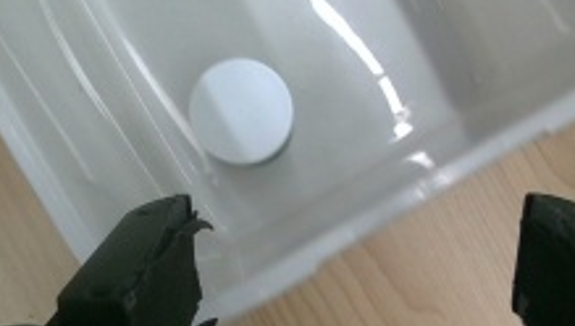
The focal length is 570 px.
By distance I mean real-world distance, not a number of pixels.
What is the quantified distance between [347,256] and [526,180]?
95 millimetres

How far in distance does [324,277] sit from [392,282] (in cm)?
3.4

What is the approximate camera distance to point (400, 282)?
27.5 centimetres

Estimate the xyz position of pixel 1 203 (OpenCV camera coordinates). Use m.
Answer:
(-0.138, 0.020, 0.280)

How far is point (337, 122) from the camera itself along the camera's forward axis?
0.277 m

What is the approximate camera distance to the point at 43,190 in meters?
0.152

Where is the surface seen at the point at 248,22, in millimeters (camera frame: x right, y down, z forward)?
(-18, -66, 279)

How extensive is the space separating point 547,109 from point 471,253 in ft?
0.444

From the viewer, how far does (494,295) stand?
0.274 m

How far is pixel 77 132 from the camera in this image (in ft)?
0.907

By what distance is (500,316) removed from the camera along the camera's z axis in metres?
0.273

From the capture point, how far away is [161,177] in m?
0.277

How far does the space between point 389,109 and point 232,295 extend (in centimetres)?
15.4

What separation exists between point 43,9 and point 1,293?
5.41 inches

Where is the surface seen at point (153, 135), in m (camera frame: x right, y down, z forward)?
(-0.064, -0.013, 0.277)

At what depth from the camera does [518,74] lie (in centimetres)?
26.6

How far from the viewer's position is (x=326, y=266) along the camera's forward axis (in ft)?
0.904

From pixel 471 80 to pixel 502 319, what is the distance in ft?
0.389
